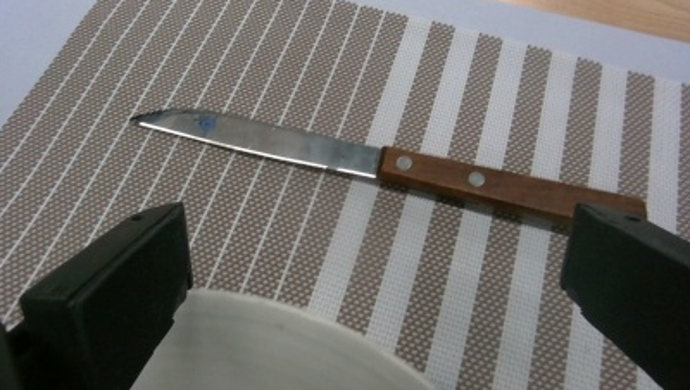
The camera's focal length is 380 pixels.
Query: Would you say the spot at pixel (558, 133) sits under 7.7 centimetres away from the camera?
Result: No.
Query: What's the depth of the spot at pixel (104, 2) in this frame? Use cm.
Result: 18.6
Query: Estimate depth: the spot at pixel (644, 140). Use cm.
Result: 15.9
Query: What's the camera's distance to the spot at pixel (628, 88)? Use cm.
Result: 16.8
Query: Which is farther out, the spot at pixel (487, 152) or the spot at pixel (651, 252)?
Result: spot at pixel (487, 152)
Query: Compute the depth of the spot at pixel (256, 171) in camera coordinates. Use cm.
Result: 15.3
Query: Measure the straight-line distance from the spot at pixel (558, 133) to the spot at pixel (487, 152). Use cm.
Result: 3.3
